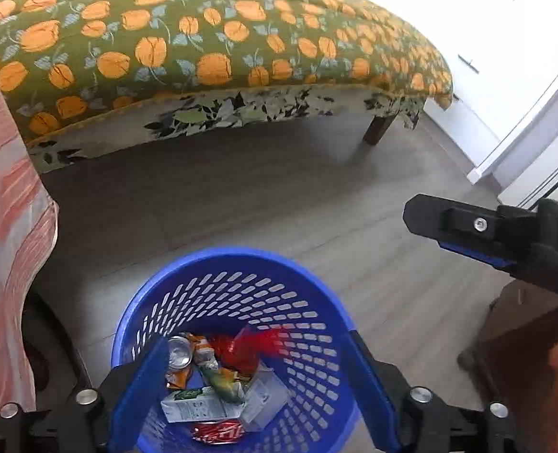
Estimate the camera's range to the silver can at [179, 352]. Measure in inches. 15.4 in or so.
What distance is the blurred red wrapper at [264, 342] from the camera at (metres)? Looks like 0.439 m.
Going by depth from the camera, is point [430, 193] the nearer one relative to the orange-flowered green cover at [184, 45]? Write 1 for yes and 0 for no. 0
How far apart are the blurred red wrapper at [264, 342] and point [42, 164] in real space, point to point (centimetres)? Around 48.9 cm.
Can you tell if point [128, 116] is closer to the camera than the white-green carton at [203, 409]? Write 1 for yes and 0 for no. 0
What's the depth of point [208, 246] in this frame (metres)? Somewhere near 0.600 m.
